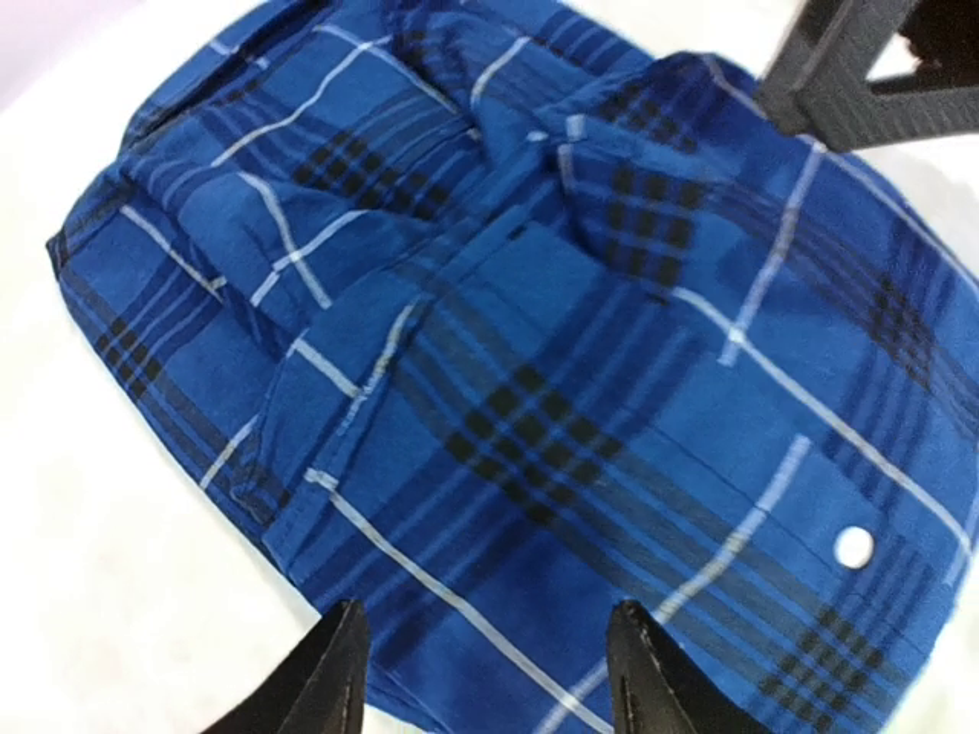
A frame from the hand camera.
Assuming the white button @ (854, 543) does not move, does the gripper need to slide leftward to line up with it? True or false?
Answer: False
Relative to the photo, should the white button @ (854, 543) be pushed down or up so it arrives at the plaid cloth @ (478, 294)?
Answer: up
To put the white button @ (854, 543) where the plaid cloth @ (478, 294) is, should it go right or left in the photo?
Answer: left
